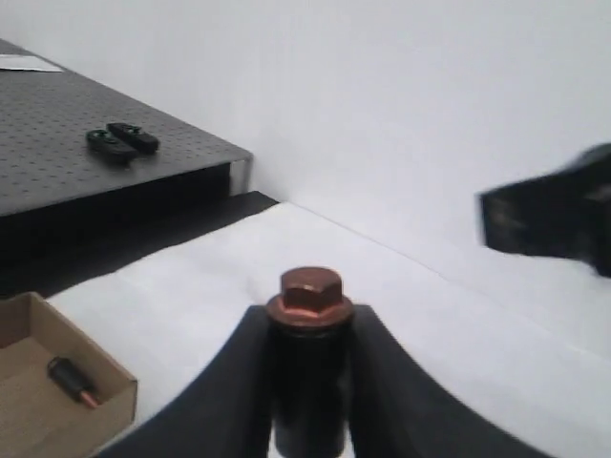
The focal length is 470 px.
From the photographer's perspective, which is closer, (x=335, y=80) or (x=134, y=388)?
(x=134, y=388)

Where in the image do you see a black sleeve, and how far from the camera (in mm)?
(307, 401), 106 mm

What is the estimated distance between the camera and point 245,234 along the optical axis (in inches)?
29.29

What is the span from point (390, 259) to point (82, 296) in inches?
17.40

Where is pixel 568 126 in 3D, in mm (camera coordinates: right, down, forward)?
(303, -95, 549)

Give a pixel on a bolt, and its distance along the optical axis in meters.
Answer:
[311, 294], 0.106 meters

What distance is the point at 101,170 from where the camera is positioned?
0.698m

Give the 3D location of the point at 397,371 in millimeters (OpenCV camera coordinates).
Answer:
(16, 29, 84)

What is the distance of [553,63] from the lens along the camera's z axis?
1.782 ft

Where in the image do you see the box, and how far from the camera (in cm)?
(30,420), 39.6 cm

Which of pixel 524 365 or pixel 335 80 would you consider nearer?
pixel 524 365

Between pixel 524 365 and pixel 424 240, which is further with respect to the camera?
pixel 424 240

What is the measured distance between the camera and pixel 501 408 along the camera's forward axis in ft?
1.679

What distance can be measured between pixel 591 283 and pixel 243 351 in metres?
0.621

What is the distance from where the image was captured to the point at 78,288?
55.2 centimetres

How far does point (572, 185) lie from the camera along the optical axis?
173 millimetres

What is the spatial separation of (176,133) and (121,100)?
0.738 ft

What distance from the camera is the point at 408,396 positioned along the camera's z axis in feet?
0.249

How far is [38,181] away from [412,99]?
516mm

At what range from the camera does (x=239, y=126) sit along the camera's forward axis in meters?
0.887
